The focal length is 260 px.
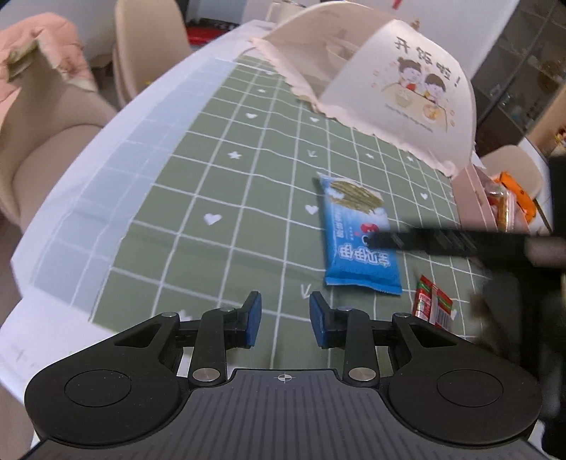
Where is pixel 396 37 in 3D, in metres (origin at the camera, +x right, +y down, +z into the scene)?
(0.222, -0.387, 0.379)

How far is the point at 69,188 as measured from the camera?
20.2cm

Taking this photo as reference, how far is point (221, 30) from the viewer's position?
264.5cm

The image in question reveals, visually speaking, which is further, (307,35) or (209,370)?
(307,35)

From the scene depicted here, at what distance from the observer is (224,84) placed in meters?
0.388

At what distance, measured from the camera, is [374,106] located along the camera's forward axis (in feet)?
1.410

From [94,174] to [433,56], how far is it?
62.4cm

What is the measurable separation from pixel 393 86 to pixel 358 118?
10.3cm

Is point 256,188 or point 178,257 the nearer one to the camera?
point 178,257

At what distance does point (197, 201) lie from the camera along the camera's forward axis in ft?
0.796

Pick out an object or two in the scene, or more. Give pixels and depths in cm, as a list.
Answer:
- blue snack packet (357, 241): 25.4 cm
- small red sachet (432, 304): 24.7 cm
- green checked tablecloth (212, 184): 26.0 cm
- domed food cover (389, 88): 41.6 cm
- pink bin (474, 198): 36.5 cm

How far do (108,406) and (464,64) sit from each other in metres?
2.382

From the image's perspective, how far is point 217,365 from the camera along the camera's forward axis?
0.064 metres

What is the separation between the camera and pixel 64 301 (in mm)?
149

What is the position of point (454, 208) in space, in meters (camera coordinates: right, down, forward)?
(0.303, -0.044, 0.400)

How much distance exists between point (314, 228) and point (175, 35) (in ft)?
3.302

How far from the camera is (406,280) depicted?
26.8 cm

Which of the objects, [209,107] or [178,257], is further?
[209,107]
